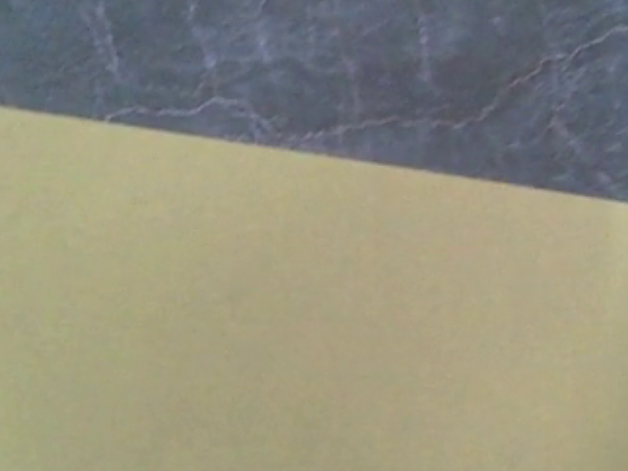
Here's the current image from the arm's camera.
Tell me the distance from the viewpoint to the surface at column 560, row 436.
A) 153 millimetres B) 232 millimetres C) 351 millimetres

A

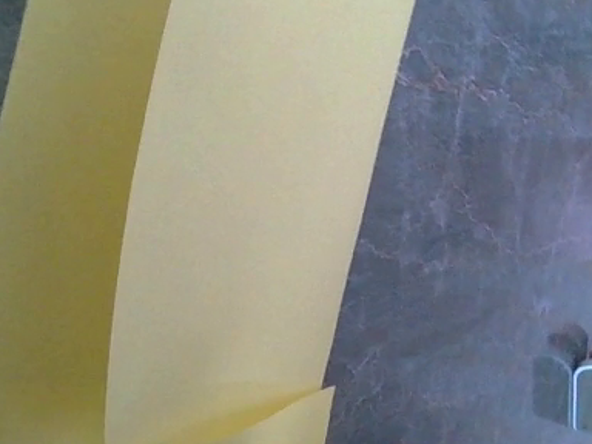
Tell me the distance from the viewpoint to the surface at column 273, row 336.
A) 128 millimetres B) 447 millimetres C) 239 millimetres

A

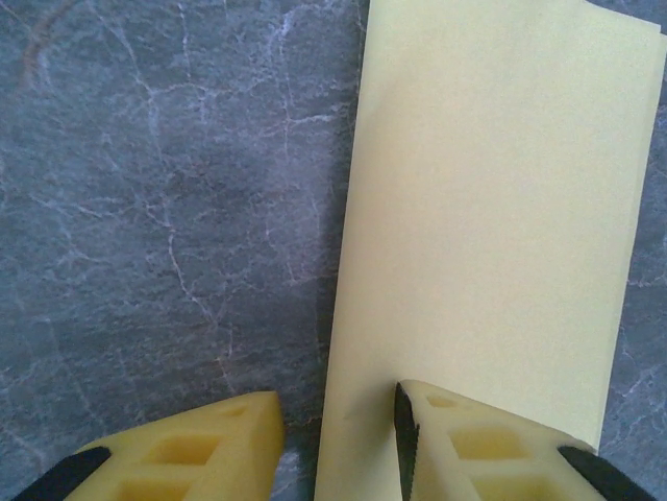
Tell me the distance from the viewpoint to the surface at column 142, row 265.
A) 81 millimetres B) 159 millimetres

A

